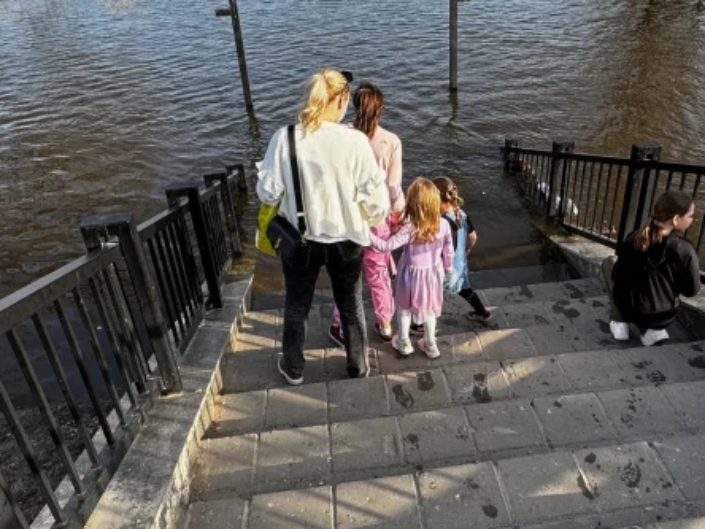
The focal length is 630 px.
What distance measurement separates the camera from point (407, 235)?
397 cm

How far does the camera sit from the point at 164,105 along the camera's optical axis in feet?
44.0

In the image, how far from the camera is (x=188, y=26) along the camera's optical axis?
1941cm

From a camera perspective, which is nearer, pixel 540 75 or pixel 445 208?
pixel 445 208

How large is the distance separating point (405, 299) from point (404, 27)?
51.8 feet

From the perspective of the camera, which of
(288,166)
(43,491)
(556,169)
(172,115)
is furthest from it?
(172,115)

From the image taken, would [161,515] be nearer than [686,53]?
Yes

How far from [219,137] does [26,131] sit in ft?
11.4

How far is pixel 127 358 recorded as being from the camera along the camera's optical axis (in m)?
3.05

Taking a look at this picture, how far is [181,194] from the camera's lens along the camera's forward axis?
14.6 ft

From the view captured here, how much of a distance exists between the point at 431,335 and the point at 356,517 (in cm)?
175

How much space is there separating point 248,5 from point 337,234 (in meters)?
20.3

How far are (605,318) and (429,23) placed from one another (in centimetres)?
1581

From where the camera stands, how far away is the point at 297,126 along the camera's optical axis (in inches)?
129

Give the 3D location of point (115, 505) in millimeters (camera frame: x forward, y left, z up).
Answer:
(2538, 897, -936)

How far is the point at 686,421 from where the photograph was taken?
306cm

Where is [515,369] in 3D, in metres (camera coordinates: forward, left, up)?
(3.73, -1.01, -0.63)

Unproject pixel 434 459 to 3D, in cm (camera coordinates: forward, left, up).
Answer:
(298, -41, -94)

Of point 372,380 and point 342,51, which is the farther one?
point 342,51

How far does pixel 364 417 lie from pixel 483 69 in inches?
500

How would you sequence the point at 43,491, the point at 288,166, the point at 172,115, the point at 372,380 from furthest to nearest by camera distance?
1. the point at 172,115
2. the point at 372,380
3. the point at 288,166
4. the point at 43,491

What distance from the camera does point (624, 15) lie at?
699 inches

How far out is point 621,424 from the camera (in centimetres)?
307
